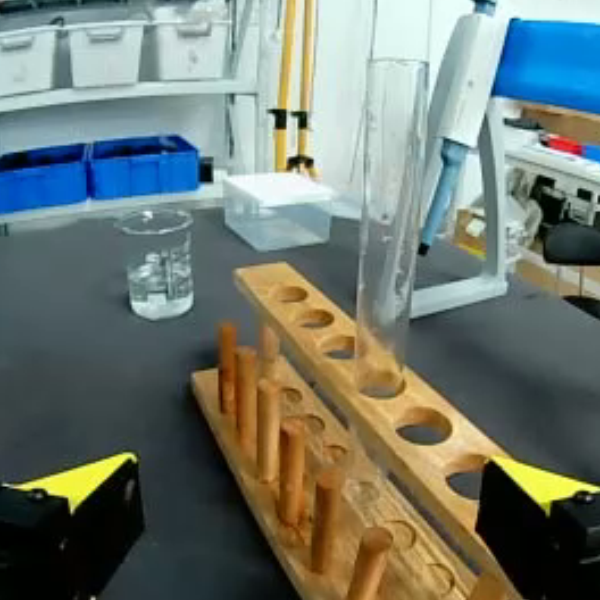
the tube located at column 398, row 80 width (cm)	2
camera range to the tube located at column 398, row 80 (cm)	14
